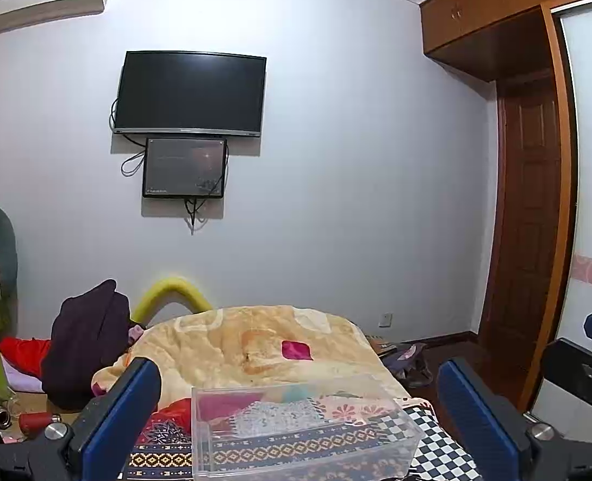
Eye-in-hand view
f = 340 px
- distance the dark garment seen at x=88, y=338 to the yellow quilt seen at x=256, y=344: 0.49 m
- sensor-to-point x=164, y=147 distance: 1.46 m
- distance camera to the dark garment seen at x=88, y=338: 0.78 m
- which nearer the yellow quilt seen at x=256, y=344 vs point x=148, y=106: the yellow quilt seen at x=256, y=344
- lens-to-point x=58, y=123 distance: 1.32 m
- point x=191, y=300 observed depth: 1.63 m
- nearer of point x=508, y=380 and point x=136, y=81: point x=136, y=81
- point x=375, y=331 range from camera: 2.03 m
